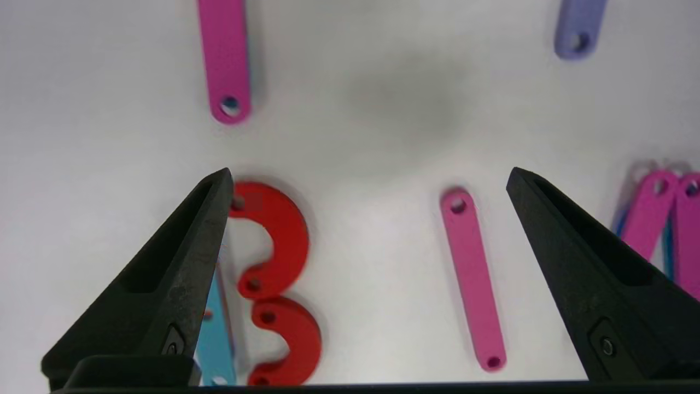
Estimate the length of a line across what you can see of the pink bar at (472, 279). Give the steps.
Real size ≈ 1.8 cm
Opposite edges: (458, 283), (489, 275)
Size in the image = sqrt((489 - 458)^2 + (283 - 275)^2) = 32 px
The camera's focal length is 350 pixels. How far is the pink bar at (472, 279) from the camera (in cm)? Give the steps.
Distance = focal length * real size / size in the image = 350 * 1.8 / 32 = 19.7 cm
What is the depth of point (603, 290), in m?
0.076
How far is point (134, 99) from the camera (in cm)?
17.9
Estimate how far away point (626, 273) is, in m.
0.080
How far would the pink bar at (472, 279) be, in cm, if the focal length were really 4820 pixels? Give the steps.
Distance = focal length * real size / size in the image = 4820 * 1.8 / 32 = 271.1 cm
